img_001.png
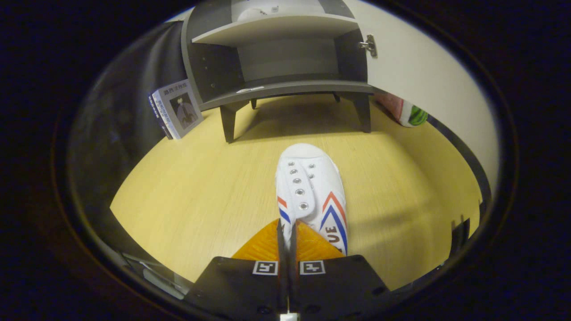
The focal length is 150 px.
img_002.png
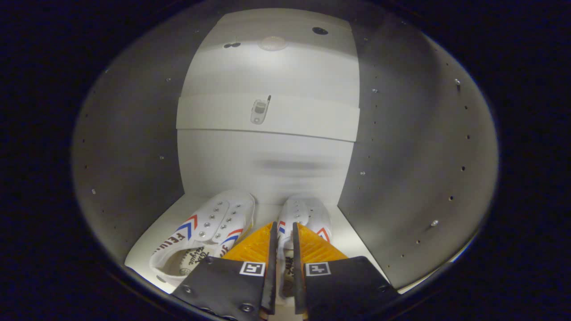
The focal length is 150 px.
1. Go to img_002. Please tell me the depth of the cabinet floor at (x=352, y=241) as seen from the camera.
I'd say 189 millimeters.
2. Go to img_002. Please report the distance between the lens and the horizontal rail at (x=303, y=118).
226 millimeters.
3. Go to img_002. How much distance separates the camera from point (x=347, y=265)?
The camera is 61 millimeters from point (x=347, y=265).
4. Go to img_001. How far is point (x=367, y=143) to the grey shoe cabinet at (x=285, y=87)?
Around 207 millimeters, point to point.
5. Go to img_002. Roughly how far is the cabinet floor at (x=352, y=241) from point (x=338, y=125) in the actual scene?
They're about 224 millimeters apart.
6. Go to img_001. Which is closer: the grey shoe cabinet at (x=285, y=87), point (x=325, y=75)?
the grey shoe cabinet at (x=285, y=87)
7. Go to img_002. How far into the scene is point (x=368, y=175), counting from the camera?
Close to 203 millimeters.
